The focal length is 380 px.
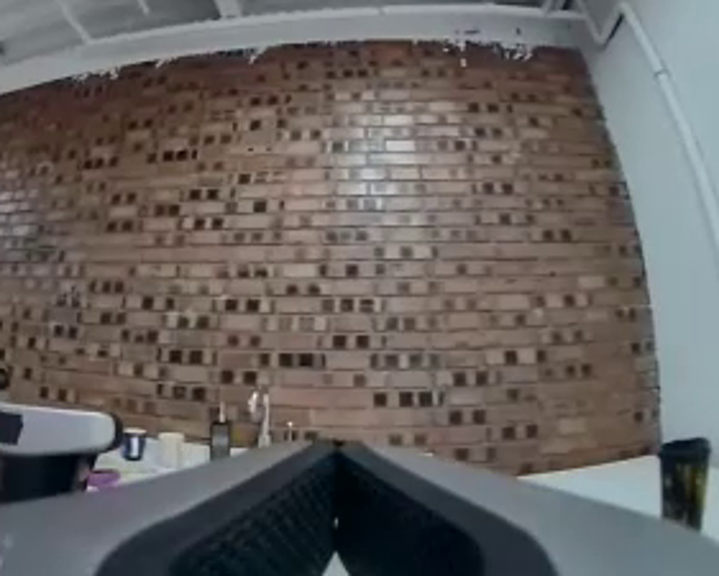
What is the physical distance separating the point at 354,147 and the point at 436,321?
707 mm

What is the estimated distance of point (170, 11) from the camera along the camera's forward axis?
1.646 metres

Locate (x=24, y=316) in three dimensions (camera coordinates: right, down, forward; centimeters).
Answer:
(-136.2, 14.5, 127.7)

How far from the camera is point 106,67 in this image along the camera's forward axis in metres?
1.534

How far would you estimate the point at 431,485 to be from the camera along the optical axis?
0.088 metres

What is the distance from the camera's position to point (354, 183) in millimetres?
1366

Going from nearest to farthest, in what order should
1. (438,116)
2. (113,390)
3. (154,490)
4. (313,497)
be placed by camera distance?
(154,490) < (313,497) < (113,390) < (438,116)

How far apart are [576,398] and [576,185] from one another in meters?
0.779

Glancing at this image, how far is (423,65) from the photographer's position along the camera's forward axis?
1477 mm

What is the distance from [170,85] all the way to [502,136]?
145.7 cm

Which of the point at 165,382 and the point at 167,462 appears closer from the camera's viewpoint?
the point at 167,462

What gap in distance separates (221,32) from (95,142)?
2.486 feet

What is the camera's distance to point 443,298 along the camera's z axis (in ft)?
4.180

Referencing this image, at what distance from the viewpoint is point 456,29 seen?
1526 millimetres

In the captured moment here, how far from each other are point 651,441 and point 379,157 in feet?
4.654

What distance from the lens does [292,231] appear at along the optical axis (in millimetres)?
1331

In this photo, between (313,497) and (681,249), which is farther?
(681,249)

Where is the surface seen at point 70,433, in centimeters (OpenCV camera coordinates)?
(-17.2, 9.2, 19.5)

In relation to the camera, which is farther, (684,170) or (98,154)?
(98,154)

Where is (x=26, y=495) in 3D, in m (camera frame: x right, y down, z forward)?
(-0.222, 0.147, 0.198)

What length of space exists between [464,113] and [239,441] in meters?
1.454

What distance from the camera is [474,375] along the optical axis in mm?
1223

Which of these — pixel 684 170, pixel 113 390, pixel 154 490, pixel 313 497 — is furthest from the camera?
pixel 113 390
